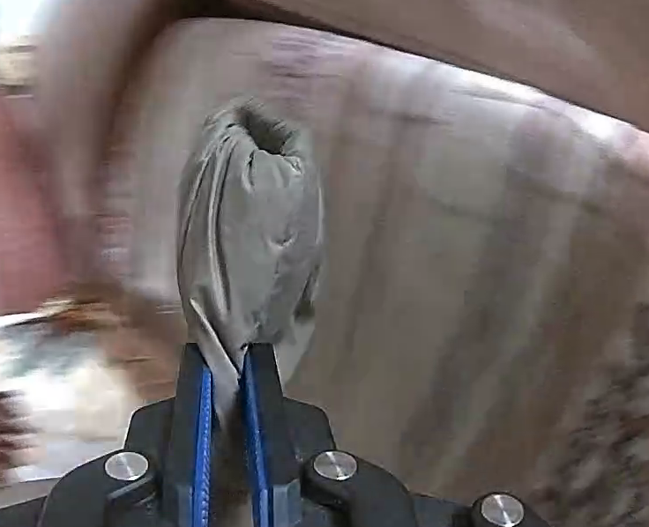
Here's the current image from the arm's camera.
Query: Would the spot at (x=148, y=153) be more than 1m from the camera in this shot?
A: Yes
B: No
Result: B
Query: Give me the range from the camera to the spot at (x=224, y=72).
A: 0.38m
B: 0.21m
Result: A
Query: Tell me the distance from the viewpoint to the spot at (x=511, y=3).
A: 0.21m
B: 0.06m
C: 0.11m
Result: A
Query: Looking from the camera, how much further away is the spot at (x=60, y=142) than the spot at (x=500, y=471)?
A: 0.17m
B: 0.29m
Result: B
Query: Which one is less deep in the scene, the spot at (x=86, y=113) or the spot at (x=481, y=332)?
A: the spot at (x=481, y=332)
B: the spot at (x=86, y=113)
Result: A
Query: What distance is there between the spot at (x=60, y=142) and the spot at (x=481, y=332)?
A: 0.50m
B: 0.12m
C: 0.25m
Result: A
